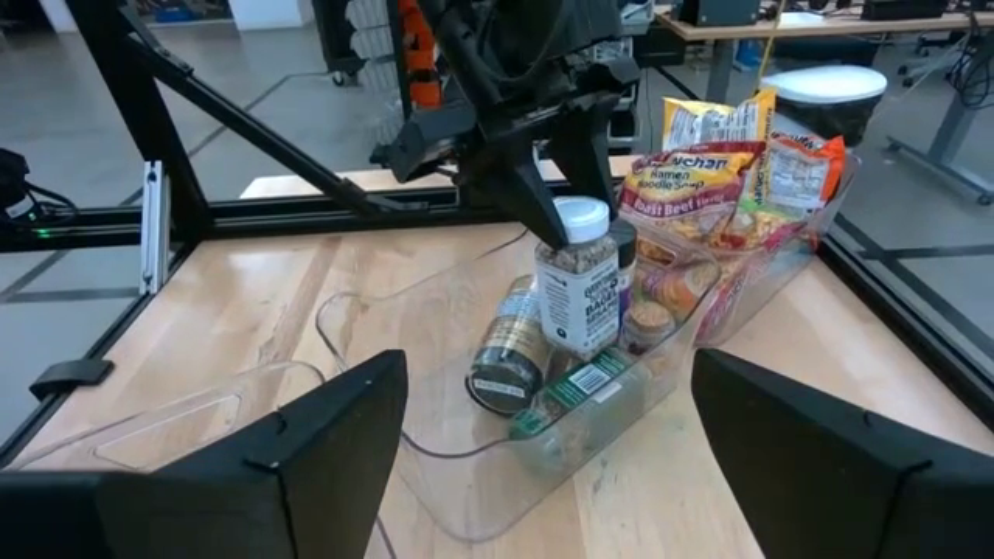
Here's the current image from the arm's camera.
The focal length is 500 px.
dark-lidded jar (x, y) - column 505, row 365
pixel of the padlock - Padlock not visible.
cylindrical spice jar in view - YES.
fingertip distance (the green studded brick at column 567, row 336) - Not visible.
